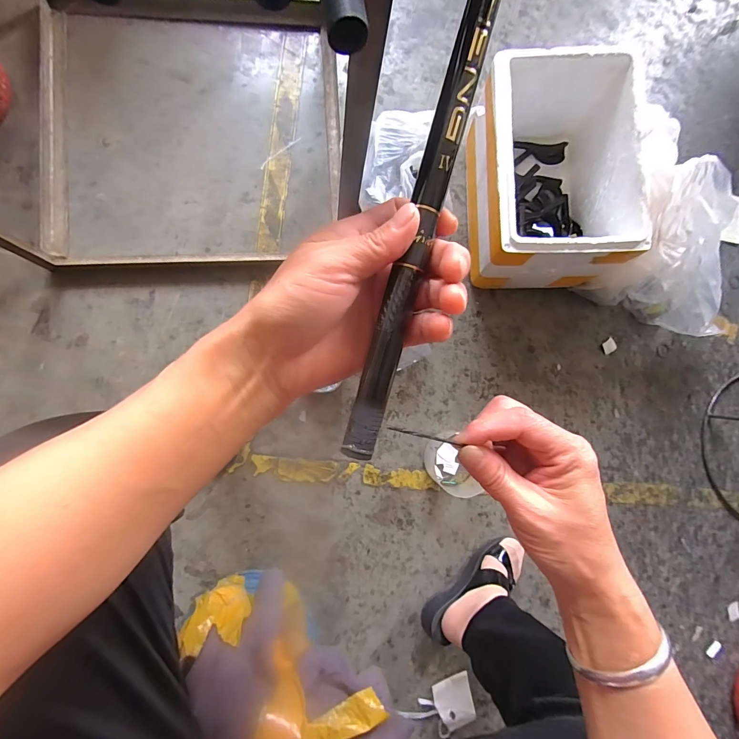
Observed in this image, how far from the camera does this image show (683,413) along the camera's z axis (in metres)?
0.786

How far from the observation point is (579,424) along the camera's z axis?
0.761 meters

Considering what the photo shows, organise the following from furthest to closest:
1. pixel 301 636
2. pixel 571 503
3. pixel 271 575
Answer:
pixel 271 575
pixel 301 636
pixel 571 503

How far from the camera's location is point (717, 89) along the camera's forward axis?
842 mm

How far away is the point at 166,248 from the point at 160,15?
1.625 feet

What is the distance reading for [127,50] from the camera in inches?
29.25

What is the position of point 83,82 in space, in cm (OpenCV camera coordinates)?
(-56.6, -56.8, 73.2)

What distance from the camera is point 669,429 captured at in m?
0.777

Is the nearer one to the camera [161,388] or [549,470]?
[161,388]

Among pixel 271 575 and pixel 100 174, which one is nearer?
pixel 271 575

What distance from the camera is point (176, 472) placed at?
189 millimetres

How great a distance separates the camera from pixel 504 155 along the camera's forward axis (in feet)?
1.857

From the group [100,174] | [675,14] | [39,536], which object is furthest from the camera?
[675,14]

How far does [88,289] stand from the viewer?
0.679 m

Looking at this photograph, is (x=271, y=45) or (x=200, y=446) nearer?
(x=200, y=446)

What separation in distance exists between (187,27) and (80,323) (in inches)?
25.26

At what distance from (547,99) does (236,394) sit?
2.528ft

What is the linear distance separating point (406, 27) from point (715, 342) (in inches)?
37.73

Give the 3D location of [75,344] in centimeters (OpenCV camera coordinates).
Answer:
(-53.2, -4.4, 66.9)

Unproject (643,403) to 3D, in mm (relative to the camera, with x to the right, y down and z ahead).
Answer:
(575, 72, 778)

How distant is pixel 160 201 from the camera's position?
712 mm

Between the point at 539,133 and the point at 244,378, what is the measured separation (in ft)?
2.669

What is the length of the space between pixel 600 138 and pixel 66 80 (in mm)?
1012
